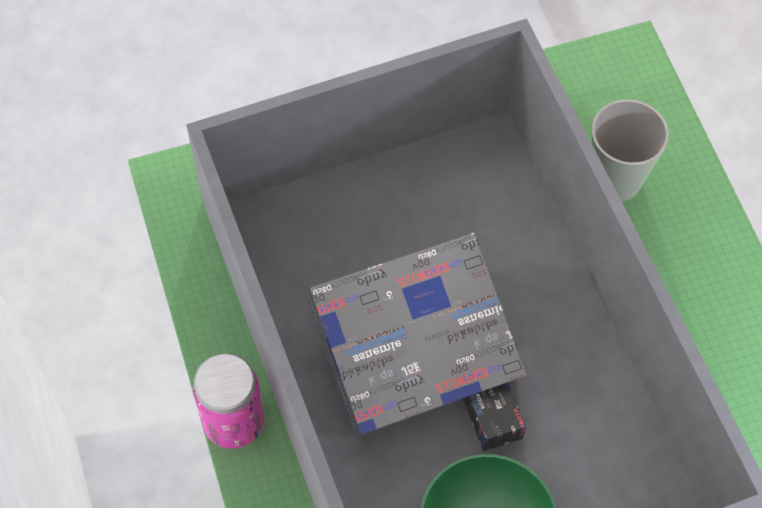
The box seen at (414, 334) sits 1.56 m from the camera.
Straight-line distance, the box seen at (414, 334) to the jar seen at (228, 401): 0.21 m.
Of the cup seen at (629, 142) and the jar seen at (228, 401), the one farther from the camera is the cup.
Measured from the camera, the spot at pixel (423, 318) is 1.56 m away.
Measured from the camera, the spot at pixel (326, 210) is 1.72 m away.
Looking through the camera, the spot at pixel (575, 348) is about 1.64 m away.
